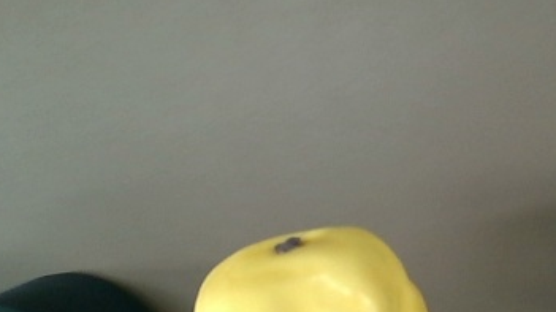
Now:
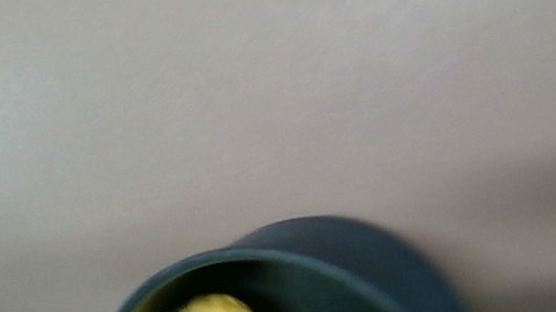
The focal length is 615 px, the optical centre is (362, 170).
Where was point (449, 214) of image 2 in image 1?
[161, 273]
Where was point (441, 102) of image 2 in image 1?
[151, 193]
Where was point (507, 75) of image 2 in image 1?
[192, 175]
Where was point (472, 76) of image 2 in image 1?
[170, 176]
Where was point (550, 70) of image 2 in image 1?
[219, 173]
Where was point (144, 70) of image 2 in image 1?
out of view
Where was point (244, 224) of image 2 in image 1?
[24, 279]
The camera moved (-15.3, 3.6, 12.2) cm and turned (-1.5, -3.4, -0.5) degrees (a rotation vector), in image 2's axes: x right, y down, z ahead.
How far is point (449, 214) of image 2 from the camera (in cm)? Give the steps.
Match in image 1: (161, 273)
Lens distortion: small
Without the rotation = (161, 273) rotated by (1.5, 3.4, 0.5) degrees = (201, 253)
Disparity in x = 201 - 449 = -248 px
Pixels from centre = 201 - 362 = -161 px
Depth = (focal length * move right - pixels from centre * move ahead) / disparity = (615 * (-15.3) - (-161) * 12.2) / (-248) = (-9409.5 - (-1964.2)) / (-248) = -7445.3 / (-248) = 30.0 cm
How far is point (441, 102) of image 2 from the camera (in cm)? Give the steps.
Match in image 1: (151, 193)
Lens distortion: small
Without the rotation = (151, 193) rotated by (1.5, 3.4, 0.5) degrees = (191, 175)
Disparity in x = 191 - 441 = -250 px
Pixels from centre = 191 - 362 = -171 px
Depth = (focal length * move right - pixels from centre * move ahead) / disparity = (615 * (-15.3) - (-171) * 12.2) / (-250) = (-9409.5 - (-2086.2)) / (-250) = -7323.3 / (-250) = 29.3 cm
